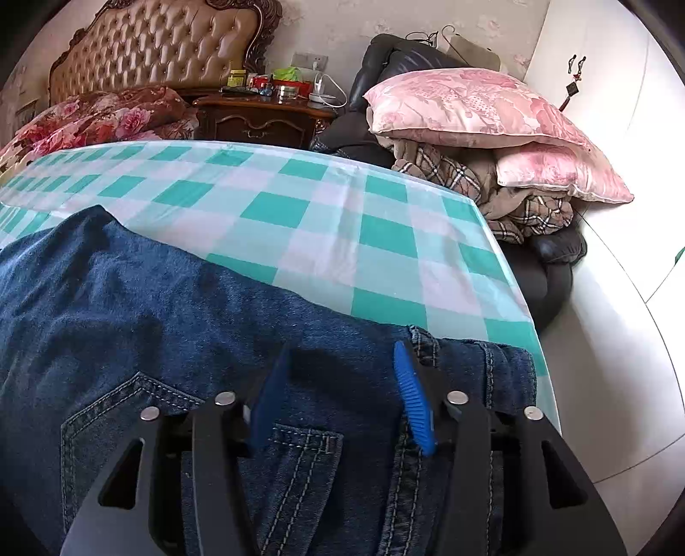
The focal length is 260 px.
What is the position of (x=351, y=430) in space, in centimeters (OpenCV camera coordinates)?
(0.3, 6.5, 10.3)

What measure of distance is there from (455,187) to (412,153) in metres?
0.129

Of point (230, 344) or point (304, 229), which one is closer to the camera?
point (230, 344)

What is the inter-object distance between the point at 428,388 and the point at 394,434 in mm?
38

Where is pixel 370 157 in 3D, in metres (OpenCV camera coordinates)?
(0.054, -0.271, 0.515)

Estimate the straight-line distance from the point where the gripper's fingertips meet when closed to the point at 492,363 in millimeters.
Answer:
84

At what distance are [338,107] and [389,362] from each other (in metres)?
1.056

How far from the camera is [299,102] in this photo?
2.758 feet

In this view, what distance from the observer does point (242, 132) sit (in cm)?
82.3

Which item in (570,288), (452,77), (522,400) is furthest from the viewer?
(570,288)

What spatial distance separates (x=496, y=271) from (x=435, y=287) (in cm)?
9.8

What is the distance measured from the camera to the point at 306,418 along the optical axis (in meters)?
0.105

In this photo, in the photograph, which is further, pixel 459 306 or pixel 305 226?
pixel 305 226

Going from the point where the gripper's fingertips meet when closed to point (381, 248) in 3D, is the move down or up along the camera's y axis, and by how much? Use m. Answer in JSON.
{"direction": "up", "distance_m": 0.068}

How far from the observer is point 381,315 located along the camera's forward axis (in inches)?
6.91

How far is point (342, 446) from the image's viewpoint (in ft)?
0.323

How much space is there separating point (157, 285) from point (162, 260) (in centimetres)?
2.2

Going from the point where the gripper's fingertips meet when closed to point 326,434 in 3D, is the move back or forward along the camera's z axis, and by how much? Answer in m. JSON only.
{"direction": "back", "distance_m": 0.028}

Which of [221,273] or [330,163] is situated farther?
[330,163]

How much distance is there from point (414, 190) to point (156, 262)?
0.320 meters

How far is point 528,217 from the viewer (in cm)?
56.0

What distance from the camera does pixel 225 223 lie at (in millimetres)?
211

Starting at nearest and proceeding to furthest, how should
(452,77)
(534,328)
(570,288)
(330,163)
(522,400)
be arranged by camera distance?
(522,400) → (534,328) → (330,163) → (452,77) → (570,288)

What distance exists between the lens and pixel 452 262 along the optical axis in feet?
0.784

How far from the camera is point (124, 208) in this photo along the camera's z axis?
0.657 ft

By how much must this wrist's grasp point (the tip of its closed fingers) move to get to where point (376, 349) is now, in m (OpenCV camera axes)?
(0.015, -0.004, 0.001)

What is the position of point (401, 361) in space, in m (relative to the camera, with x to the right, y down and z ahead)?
(0.025, 0.034, 0.112)
